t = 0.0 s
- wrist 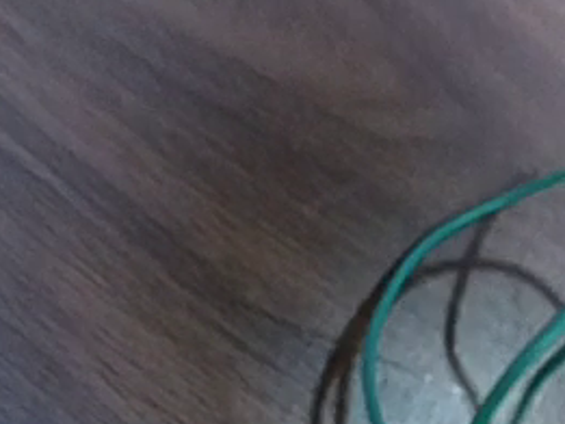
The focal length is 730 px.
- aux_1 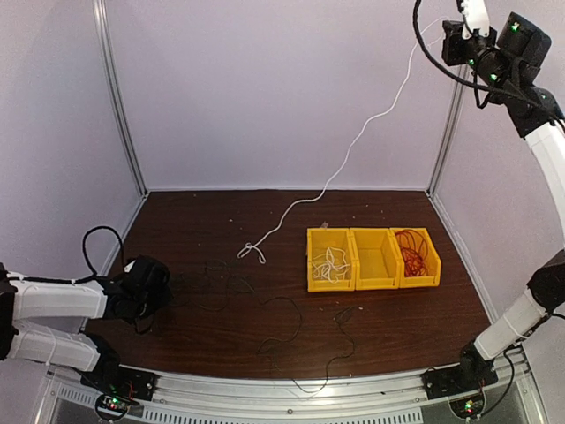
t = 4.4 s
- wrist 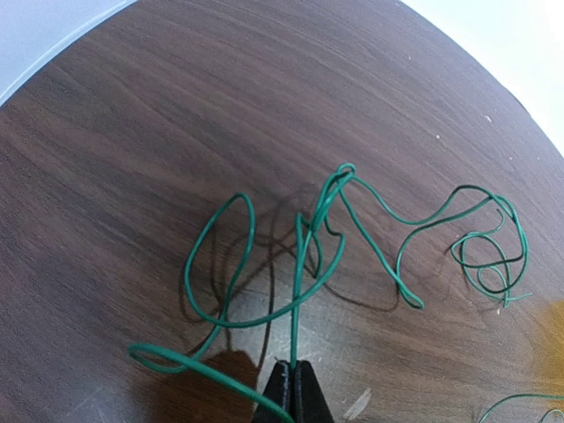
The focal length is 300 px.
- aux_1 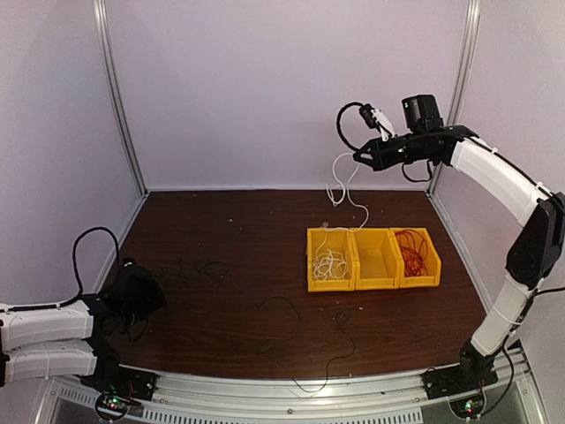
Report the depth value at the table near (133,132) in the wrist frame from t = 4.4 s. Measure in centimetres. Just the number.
13.7
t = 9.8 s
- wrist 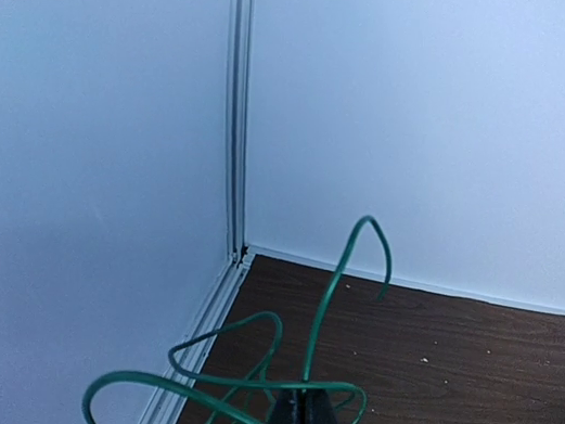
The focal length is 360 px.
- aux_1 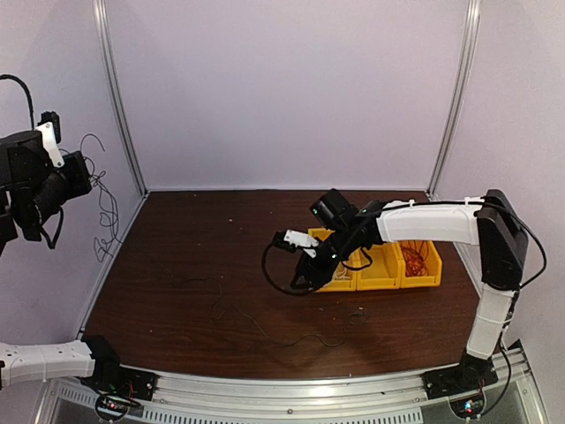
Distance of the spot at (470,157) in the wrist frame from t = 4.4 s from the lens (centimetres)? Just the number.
23.9
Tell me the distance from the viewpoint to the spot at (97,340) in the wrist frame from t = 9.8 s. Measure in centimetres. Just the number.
34.5
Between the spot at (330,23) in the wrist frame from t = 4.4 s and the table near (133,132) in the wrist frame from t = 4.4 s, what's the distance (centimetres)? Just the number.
21.4
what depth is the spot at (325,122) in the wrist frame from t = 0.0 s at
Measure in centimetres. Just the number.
12.4
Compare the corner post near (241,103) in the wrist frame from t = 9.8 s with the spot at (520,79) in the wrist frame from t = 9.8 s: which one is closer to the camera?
spot at (520,79) in the wrist frame from t = 9.8 s
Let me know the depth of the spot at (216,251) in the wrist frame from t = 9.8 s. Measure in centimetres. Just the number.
69.7
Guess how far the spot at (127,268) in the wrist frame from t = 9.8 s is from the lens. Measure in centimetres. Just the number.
39.2
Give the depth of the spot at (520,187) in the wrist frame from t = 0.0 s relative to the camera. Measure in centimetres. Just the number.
12.5
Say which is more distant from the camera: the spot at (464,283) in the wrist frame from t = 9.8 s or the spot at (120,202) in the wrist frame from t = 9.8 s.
spot at (464,283) in the wrist frame from t = 9.8 s
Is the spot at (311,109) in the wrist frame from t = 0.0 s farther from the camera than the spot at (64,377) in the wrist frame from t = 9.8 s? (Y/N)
N.
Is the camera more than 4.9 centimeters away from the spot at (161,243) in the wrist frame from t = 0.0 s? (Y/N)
Y.
